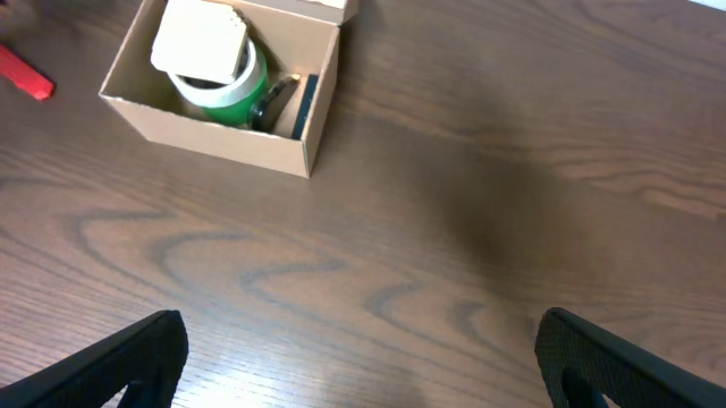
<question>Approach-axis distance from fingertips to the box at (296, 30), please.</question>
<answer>Approximately 14 in</answer>
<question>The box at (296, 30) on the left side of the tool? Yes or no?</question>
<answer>Yes</answer>
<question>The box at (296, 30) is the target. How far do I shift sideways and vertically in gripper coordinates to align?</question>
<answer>3 in left and 3 in up</answer>
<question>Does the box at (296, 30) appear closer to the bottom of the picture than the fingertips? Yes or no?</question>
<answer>No</answer>
